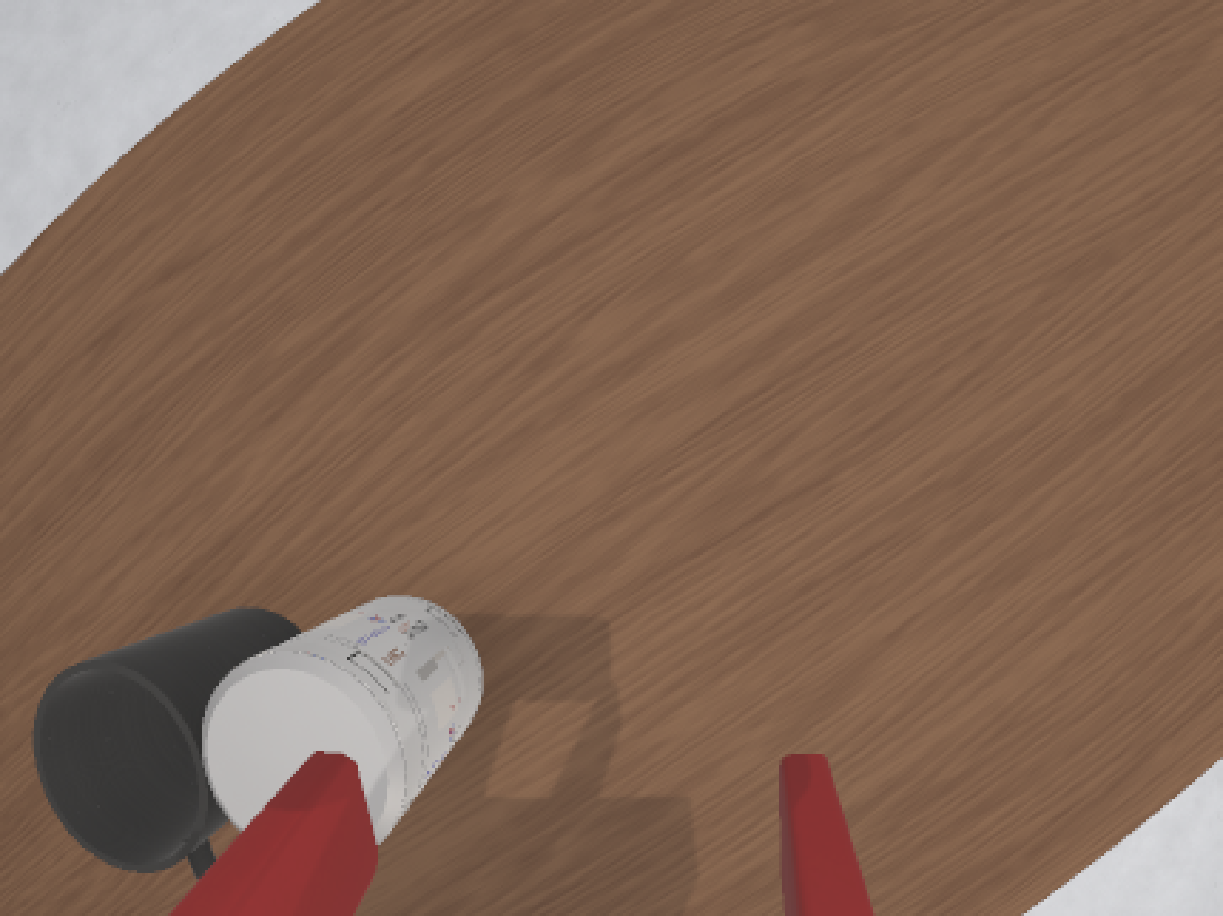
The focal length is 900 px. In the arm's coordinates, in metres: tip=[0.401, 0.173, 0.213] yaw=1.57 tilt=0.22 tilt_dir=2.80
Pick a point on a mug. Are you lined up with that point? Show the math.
Mug: pixel (135, 746)
Going straight down, the gripper lands at: (636, 565)
Offset right in the picture ≈ -0.200 m
Offset up in the picture ≈ -0.059 m
Picture right, in the arm's axes = (cos(yaw), sin(yaw)) = (cos(1.57), sin(1.57)) = (0.001, 1.000)
Picture up, in the arm's axes = (-sin(yaw), cos(yaw)) = (-1.000, 0.001)
Move = offset right × picture right + offset up × picture up = -0.200 × (0.001, 1.000) + (-0.059) × (-1.000, 0.001) = (0.059, -0.200) m
New position = tip + move = (0.401, 0.173) + (0.059, -0.200) = (0.460, -0.027) m
Length of the move = √(0.059² + (-0.200)²) = 0.209 m
Lined up (within 0.02 m)? 0.209 ≥ 0.02, so no
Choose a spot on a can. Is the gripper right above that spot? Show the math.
Can: pixel (345, 701)
Going straight down, the gripper lands at: (636, 565)
Offset right in the picture ≈ -0.078 m
Offset up in the picture ≈ -0.022 m
Picture right, in the arm's axes = (cos(yaw), sin(yaw)) = (cos(1.57), sin(1.57)) = (0.001, 1.000)
Picture up, in the arm's axes = (-sin(yaw), cos(yaw)) = (-1.000, 0.001)
Move = offset right × picture right + offset up × picture up = -0.078 × (0.001, 1.000) + (-0.022) × (-1.000, 0.001) = (0.022, -0.078) m
New position = tip + move = (0.401, 0.173) + (0.022, -0.078) = (0.423, 0.095) m
Length of the move = √(0.022² + (-0.078)²) = 0.081 m
Lined up (within 0.02 m)? 0.081 ≥ 0.02, so no
